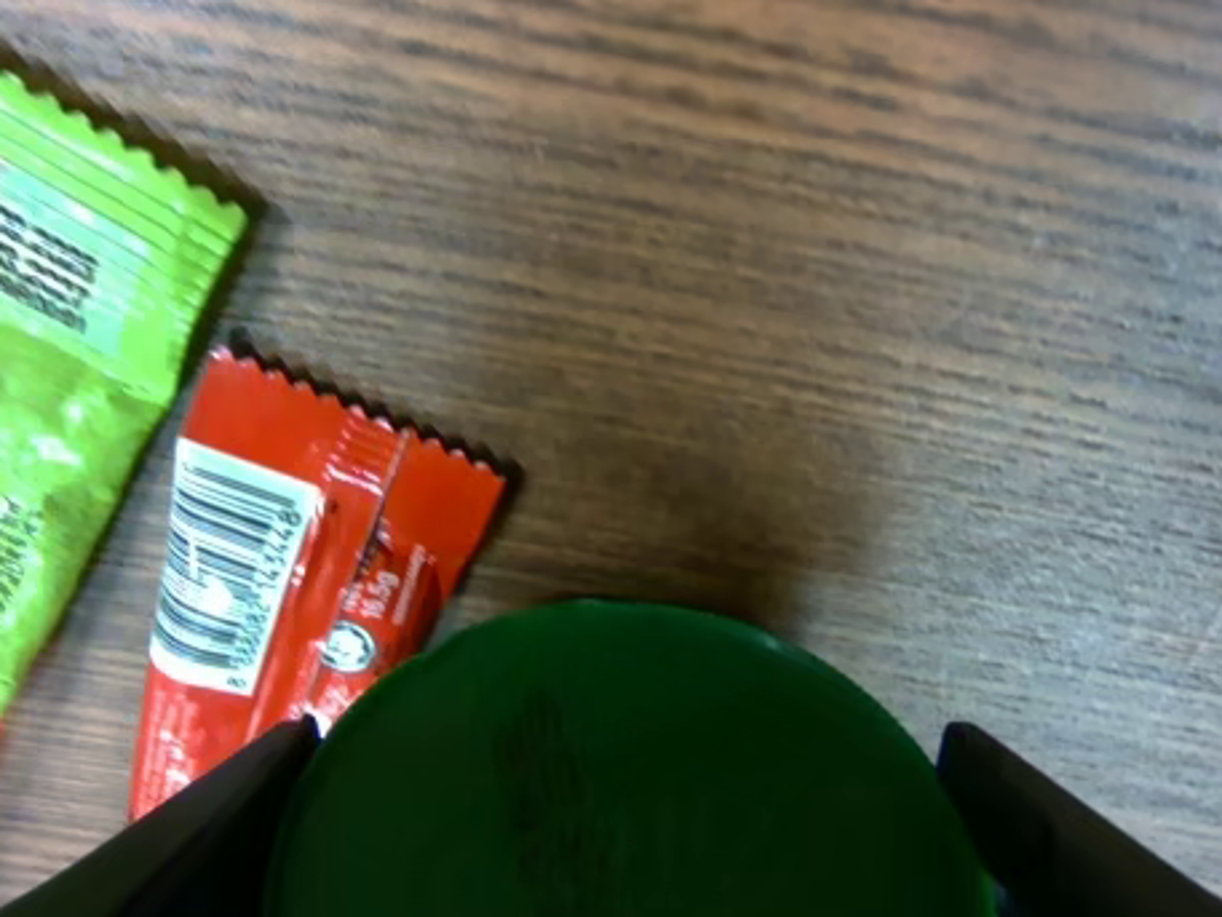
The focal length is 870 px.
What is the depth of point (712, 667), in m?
0.092
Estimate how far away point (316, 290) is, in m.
0.090
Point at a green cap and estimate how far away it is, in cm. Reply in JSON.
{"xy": [616, 768], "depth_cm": 8.1}
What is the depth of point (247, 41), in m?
0.078
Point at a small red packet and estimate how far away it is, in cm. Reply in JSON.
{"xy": [330, 517], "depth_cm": 9.8}
